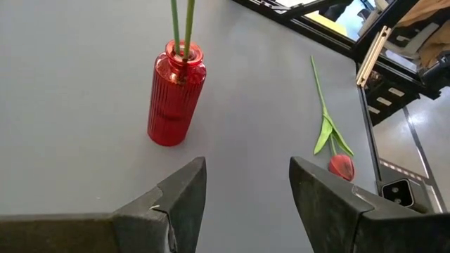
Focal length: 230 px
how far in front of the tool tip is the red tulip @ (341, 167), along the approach 0.208 m
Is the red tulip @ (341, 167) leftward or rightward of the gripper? right
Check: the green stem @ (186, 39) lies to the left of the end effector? yep
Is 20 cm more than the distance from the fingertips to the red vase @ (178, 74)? yep
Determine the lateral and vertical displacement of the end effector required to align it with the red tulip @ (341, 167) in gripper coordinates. 0.162 m right / 0.118 m down
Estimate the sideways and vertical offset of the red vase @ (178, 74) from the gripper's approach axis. 0.055 m left / 0.031 m up
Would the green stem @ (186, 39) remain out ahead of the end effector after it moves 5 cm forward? yep
